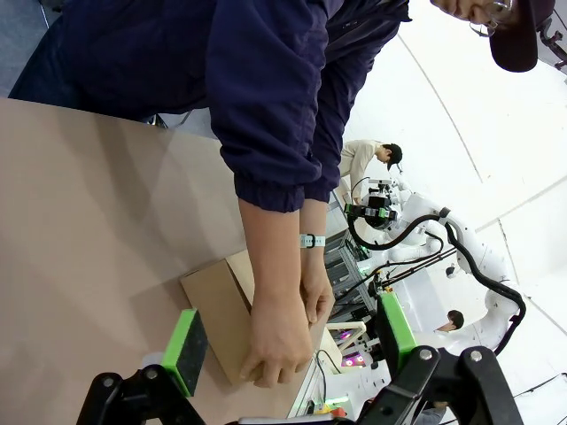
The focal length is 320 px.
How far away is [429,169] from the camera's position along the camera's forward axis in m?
3.767

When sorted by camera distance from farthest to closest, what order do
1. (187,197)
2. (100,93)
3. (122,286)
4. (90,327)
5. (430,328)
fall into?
(430,328) → (187,197) → (100,93) → (122,286) → (90,327)

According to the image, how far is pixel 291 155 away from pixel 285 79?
0.081 metres

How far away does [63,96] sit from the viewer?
444mm

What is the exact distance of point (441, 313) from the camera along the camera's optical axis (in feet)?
7.694

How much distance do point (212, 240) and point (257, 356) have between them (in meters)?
0.262

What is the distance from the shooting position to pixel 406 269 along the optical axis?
2.846m

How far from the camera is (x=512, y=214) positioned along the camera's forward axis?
3.425 meters

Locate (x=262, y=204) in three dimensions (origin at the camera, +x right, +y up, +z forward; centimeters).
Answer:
(-2.4, 1.4, 34.4)

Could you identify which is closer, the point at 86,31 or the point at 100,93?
the point at 86,31

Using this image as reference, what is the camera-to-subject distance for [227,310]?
430 millimetres

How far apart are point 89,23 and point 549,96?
4818 millimetres

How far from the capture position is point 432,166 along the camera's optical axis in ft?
12.290

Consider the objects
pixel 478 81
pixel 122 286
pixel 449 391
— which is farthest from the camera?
pixel 478 81

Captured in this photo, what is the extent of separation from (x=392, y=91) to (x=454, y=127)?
0.925 m

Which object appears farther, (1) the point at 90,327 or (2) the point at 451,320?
(2) the point at 451,320

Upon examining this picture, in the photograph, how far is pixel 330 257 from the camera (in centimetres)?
261.7

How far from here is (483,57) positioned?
3.298 meters

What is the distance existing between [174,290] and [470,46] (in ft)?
15.011

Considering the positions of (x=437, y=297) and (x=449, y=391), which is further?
(x=437, y=297)

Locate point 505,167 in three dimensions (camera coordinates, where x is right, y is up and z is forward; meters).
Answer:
(2.809, 0.631, 3.401)

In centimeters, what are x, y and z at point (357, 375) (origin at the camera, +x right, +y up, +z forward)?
(23.0, -50.1, 91.8)

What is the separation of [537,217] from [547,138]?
1.052 m
